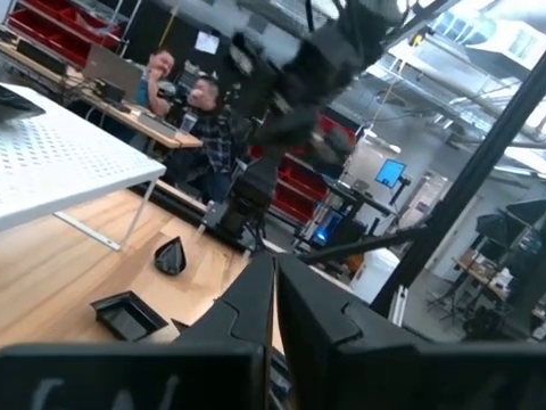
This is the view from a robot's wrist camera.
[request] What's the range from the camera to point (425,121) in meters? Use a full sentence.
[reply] In this image, the depth of point (425,121) is roughly 3.94 m.
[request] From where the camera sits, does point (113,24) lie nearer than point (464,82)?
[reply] yes
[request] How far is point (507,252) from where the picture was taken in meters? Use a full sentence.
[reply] In camera coordinates, point (507,252) has a depth of 3.72 m.
